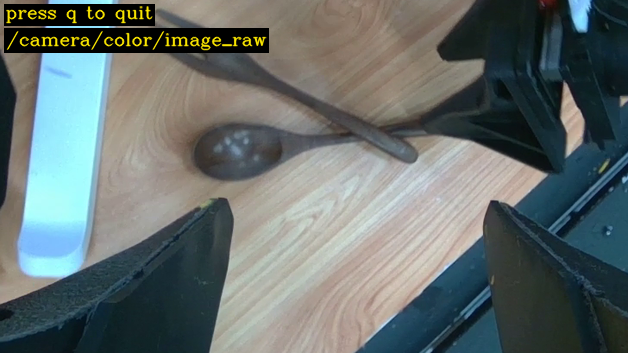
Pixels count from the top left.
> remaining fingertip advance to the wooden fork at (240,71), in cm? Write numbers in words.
fifteen centimetres
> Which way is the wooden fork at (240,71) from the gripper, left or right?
left
